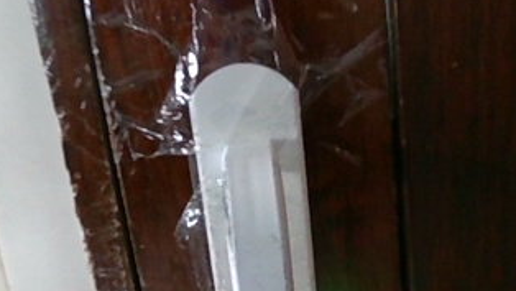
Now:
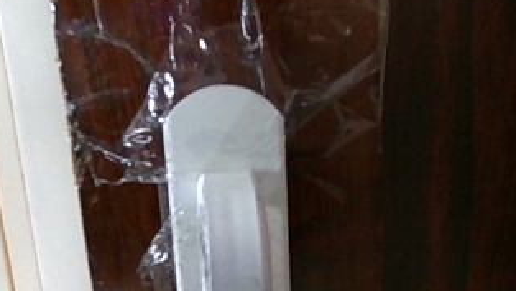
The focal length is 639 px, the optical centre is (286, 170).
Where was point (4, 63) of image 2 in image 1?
out of view
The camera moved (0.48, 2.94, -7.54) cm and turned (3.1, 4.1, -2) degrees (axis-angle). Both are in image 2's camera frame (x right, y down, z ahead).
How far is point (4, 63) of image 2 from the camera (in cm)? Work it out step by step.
Match in image 1: out of view, so can't triangulate
Estimated depth: about 25.4 cm
